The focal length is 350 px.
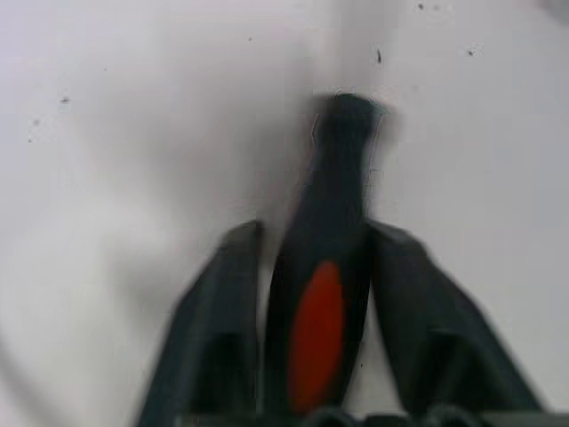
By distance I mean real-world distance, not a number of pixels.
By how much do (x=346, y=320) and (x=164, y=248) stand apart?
56mm

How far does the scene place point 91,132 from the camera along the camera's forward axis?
0.359ft

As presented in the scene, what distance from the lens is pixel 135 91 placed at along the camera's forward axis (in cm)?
11.1

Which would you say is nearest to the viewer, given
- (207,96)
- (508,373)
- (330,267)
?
(508,373)

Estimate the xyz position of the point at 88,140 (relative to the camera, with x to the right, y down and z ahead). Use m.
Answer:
(-0.060, -0.023, 0.109)

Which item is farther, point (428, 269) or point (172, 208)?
point (172, 208)

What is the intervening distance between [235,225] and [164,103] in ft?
0.149

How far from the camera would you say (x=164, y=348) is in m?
0.068

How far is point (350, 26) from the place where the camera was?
0.112m

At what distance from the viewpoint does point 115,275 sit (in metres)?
0.103

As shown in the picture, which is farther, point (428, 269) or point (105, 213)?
point (105, 213)

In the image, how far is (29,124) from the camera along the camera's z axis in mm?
110

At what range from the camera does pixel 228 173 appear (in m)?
0.105

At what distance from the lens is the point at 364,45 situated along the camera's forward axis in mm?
110

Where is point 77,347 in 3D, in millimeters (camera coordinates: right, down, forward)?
(-59, 38, 101)

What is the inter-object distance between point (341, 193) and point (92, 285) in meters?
0.077

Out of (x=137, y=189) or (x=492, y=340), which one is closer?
(x=492, y=340)

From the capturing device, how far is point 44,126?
11.0 centimetres

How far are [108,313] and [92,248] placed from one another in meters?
0.020

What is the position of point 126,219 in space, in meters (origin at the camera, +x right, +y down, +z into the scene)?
(-0.047, 0.002, 0.106)

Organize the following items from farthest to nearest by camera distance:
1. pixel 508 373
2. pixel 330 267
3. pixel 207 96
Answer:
pixel 207 96 → pixel 330 267 → pixel 508 373

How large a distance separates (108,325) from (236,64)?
0.287 ft

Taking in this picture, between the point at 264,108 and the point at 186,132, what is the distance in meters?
0.025
